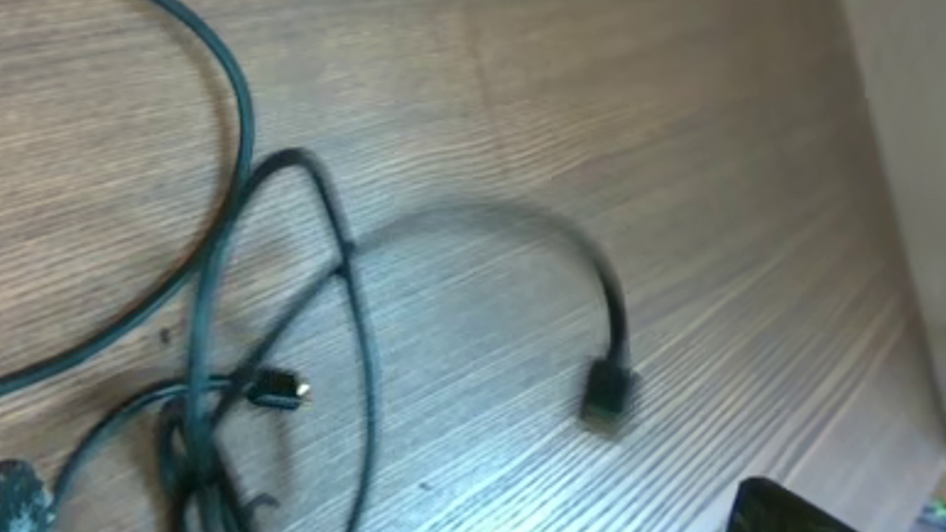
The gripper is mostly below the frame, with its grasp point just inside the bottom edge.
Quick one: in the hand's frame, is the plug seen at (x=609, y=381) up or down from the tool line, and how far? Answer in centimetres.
Down by 19.4 cm.
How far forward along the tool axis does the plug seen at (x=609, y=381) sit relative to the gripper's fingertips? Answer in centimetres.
About 28.3 cm.
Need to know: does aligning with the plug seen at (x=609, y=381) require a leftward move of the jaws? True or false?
False.
